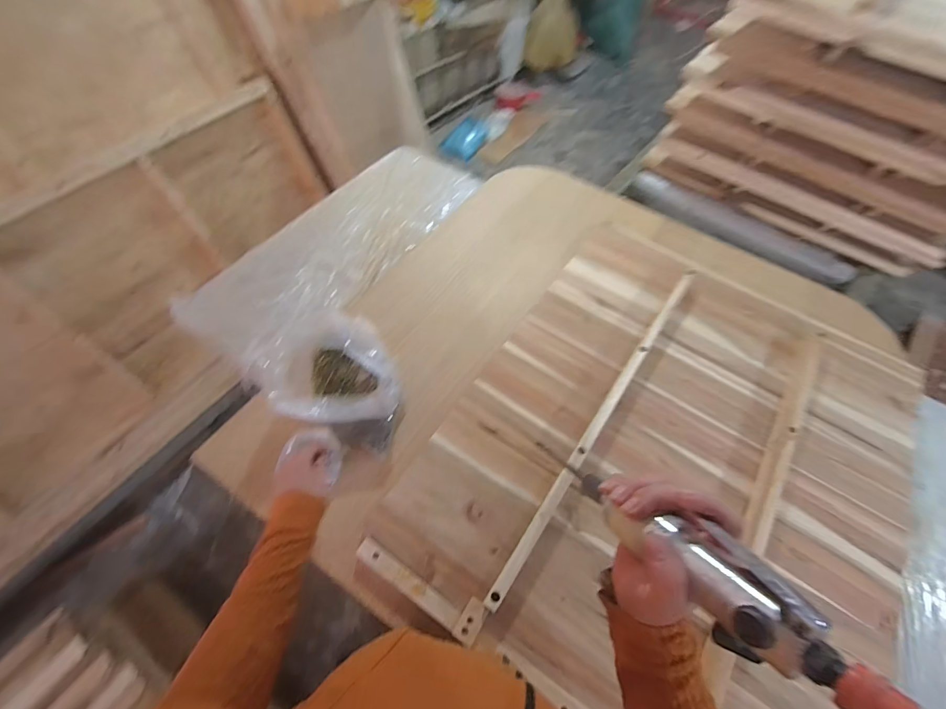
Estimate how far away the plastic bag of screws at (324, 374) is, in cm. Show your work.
Edge pixels: (267, 367), (397, 428)
True size ≈ 23.7 cm
Size in pixels = √((397 − 267)² + (428 − 367)²) = 144 px
Focal length ≈ 410 px
Distance from the camera = focal length × true size / size in pixels = 410 × 23.7 / 144 = 67.5 cm
